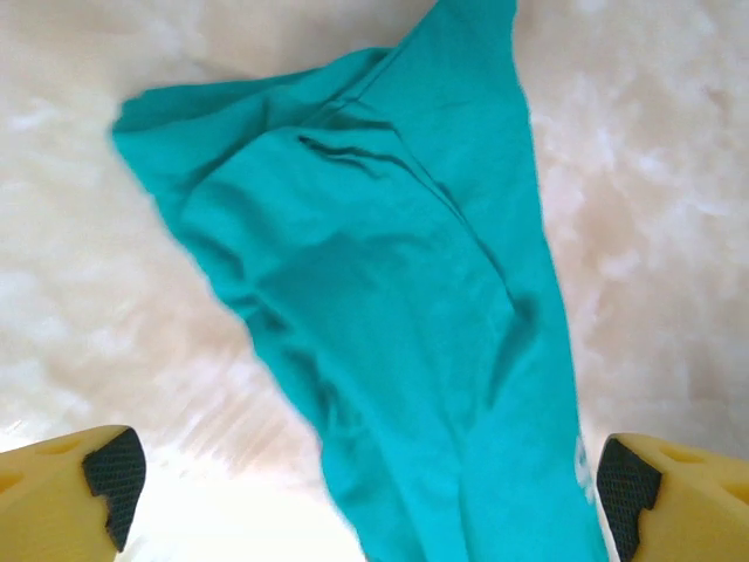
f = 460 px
In gripper terms, how much left/right and up/down until the tool tip points at the teal cloth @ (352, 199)? Answer in a sentence.
=> 0.8 centimeters to the left and 1.8 centimeters up should do it.
if the hand moves 30 centimeters straight ahead, does it still fall short of the teal cloth
Write 1 for yes and 0 for no.
=> 0
